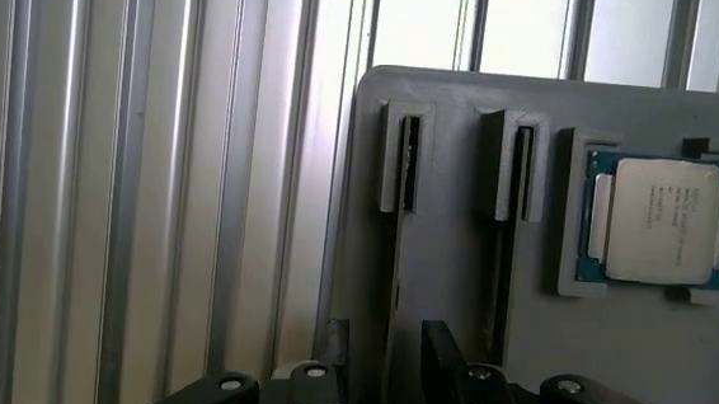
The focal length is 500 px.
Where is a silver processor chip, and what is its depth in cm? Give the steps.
Pixel: (667, 200)
Opposite edges: (657, 284), (670, 160)
Size in pixels = sqrt((670 - 657)**2 + (284 - 160)**2) = 125 px
True size ~ 4.2 cm
Depth = focal length * true size / size in pixels = 500 * 4.2 / 125 = 16.8 cm
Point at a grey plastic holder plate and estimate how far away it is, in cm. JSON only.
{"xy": [672, 352], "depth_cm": 18.4}
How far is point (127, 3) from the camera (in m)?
0.179
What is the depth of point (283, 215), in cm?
18.6
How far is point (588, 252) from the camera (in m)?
0.169
